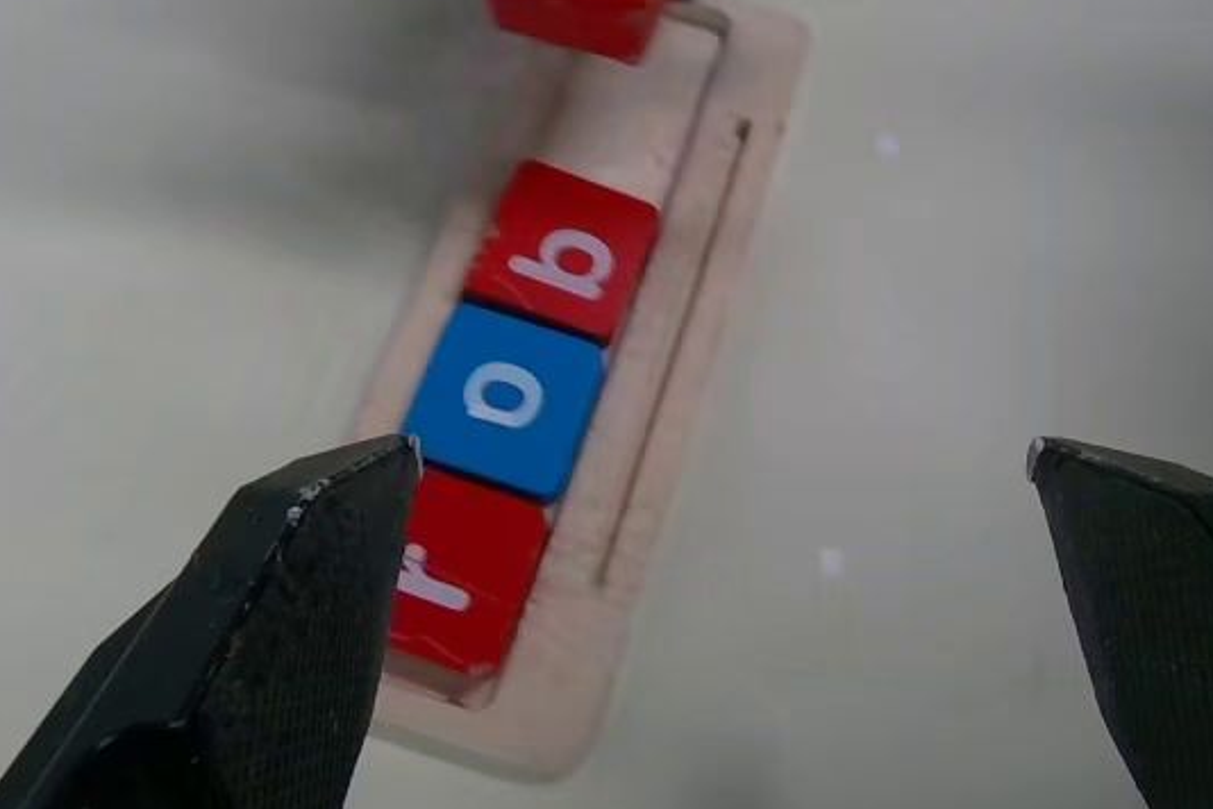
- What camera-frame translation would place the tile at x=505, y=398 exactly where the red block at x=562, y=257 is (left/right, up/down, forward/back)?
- right 1 cm; up 3 cm; forward 1 cm
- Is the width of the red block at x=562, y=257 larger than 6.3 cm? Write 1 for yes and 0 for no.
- 0
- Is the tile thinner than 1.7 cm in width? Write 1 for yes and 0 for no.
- 0
